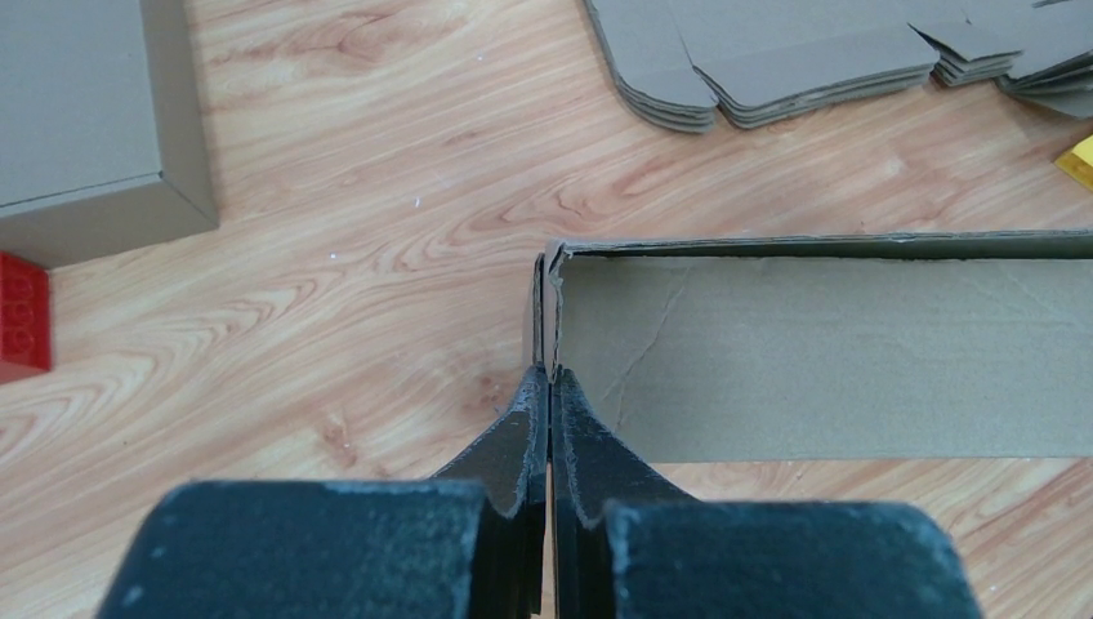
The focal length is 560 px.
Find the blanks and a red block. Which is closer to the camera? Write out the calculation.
Blanks: at (775, 65), depth: about 40.4 cm
Red block: at (18, 316), depth: about 30.7 cm
Compare the depths: 30.7 < 40.4
Answer: red block
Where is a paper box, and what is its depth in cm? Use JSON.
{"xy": [825, 348], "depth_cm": 20.1}
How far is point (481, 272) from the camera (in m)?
0.357
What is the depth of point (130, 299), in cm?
33.5
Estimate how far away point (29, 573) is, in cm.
28.8
